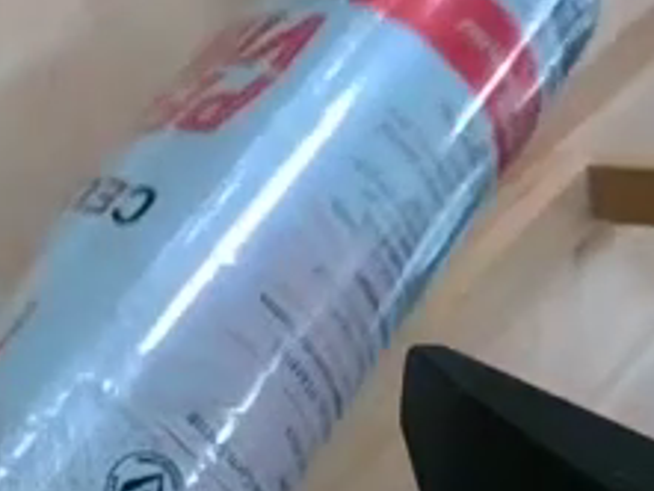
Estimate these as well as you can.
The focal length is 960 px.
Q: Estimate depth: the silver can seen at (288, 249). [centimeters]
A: 13 cm
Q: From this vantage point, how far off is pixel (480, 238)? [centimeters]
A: 26 cm
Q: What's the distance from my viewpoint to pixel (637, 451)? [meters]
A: 0.09 m
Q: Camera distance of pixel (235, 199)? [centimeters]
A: 13 cm
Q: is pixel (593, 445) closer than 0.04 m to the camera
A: no
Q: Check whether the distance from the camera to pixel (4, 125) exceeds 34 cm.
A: no
